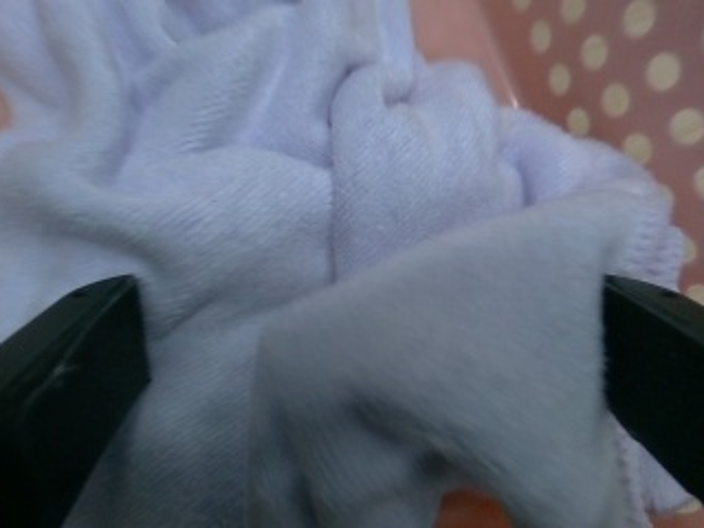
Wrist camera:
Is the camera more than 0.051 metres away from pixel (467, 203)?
yes
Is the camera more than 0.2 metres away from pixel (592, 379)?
no
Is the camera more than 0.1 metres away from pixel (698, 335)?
no
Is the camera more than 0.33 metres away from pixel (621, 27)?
no
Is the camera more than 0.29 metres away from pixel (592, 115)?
no
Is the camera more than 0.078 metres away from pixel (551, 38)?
yes
